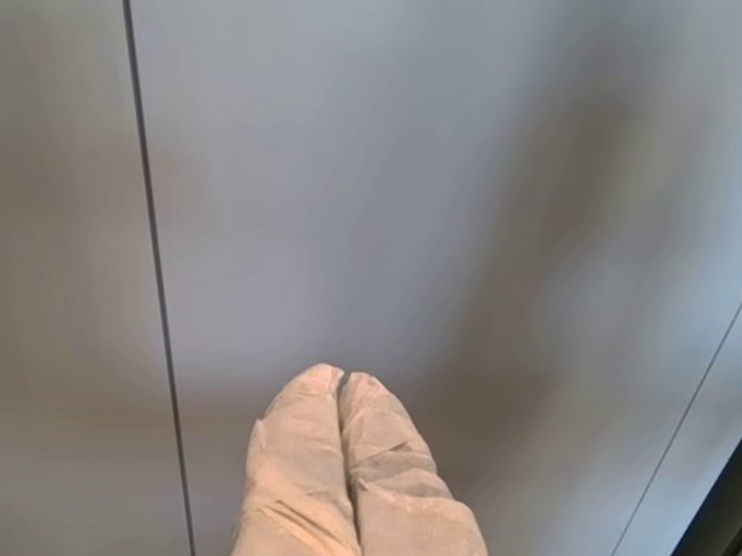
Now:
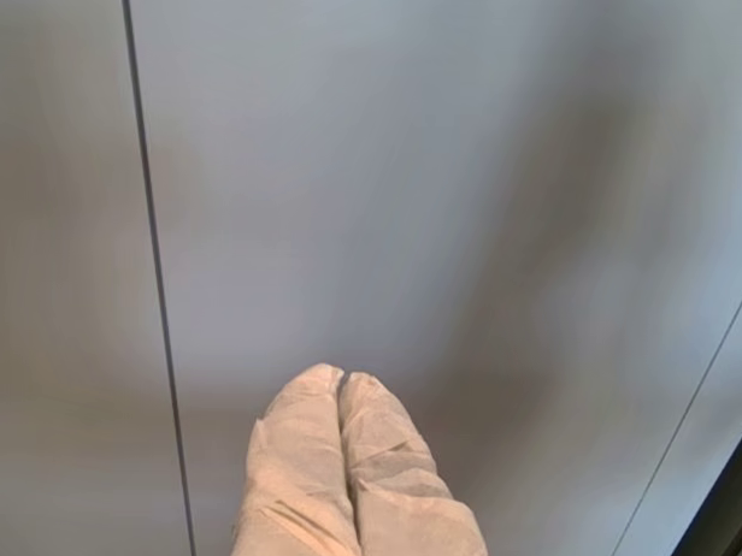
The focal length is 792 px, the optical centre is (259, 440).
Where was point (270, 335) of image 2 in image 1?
[270, 335]
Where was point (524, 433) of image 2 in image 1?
[524, 433]
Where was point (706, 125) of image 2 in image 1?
[707, 125]
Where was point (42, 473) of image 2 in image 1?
[41, 473]
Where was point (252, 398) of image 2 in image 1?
[252, 399]
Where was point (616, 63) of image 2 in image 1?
[616, 62]
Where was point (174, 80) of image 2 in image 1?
[173, 79]
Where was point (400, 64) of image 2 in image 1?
[400, 63]
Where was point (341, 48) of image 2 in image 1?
[341, 48]
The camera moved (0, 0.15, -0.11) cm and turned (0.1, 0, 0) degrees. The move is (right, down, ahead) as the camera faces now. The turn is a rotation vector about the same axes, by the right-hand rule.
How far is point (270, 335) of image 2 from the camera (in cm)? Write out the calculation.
In image 1: (270, 335)
Lens distortion: small
Without the rotation = (270, 335) rotated by (-0.1, 0, 0) degrees = (270, 336)
Disparity in y = 336 - 335 = 1 px, too small to triangulate
Estimated depth: about 64.0 cm
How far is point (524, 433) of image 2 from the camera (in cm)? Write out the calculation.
In image 1: (524, 433)
Lens distortion: small
Without the rotation = (524, 433) rotated by (-0.1, 0, 0) degrees = (524, 434)
Disparity in y = 434 - 433 = 1 px, too small to triangulate
Estimated depth: about 73.1 cm
